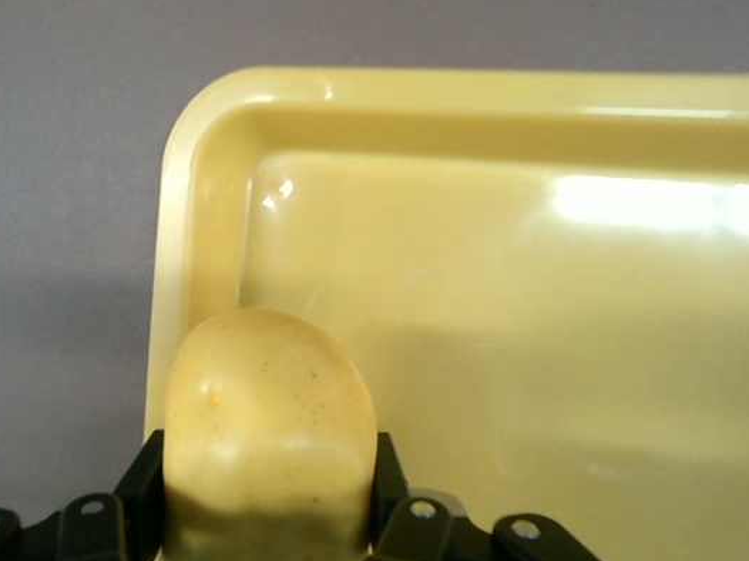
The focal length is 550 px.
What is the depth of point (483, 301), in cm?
21.5
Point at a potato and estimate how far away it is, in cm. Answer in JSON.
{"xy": [271, 429], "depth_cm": 12.1}
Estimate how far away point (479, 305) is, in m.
0.216
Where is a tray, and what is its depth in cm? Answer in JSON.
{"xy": [524, 247], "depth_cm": 21.2}
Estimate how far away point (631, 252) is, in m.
0.205
